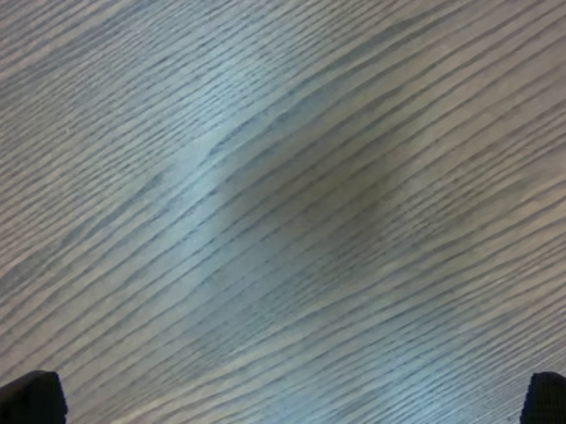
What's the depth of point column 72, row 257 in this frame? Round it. 30 centimetres
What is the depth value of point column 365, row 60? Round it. 28 centimetres
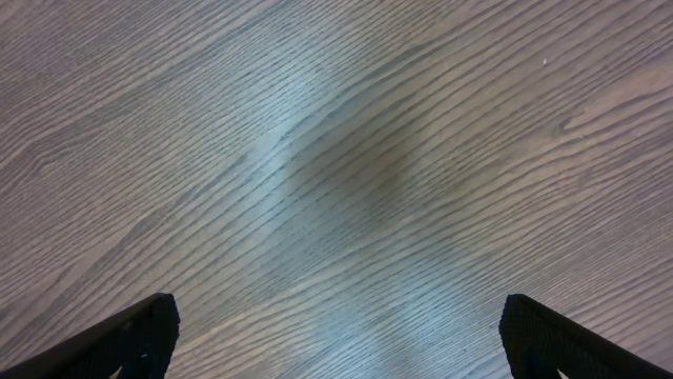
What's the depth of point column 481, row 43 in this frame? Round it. 27 centimetres
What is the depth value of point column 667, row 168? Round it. 29 centimetres
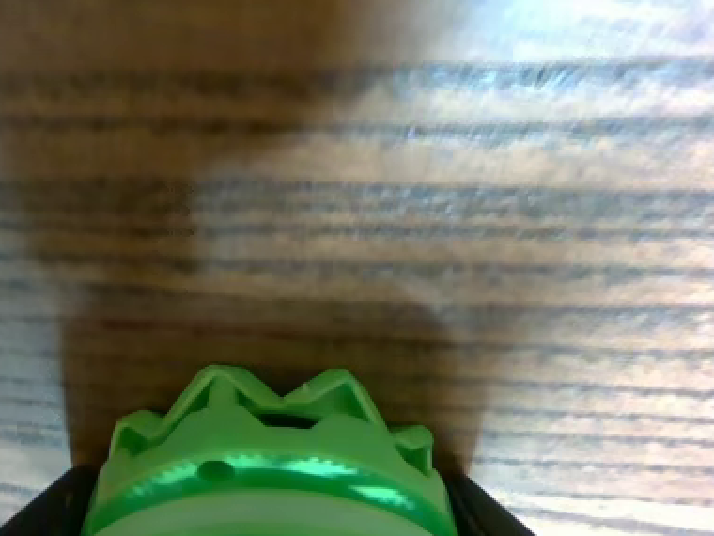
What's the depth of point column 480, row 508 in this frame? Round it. 8 centimetres
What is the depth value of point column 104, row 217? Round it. 7 centimetres
